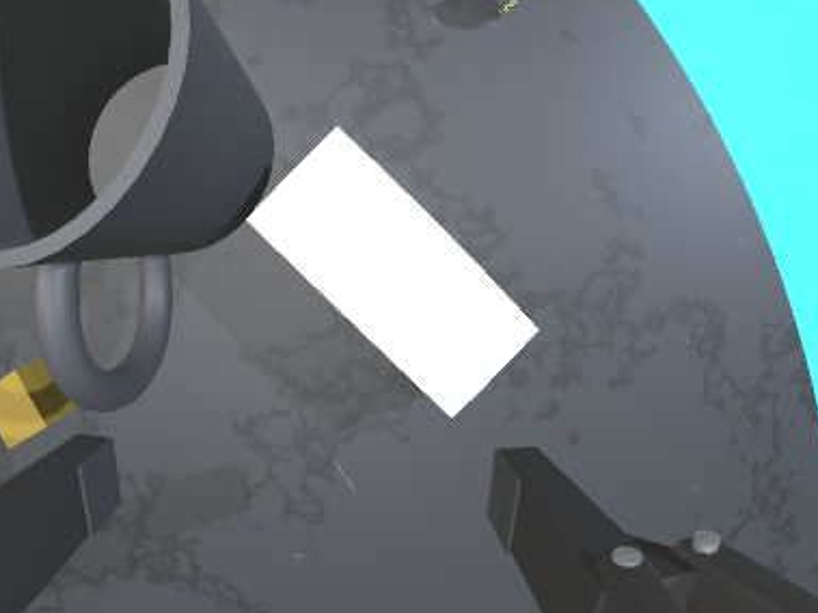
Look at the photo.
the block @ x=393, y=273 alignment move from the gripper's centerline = 2.4 centimetres to the right, 4.5 centimetres up
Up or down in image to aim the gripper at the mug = Up
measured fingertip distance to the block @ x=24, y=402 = 11.0 centimetres
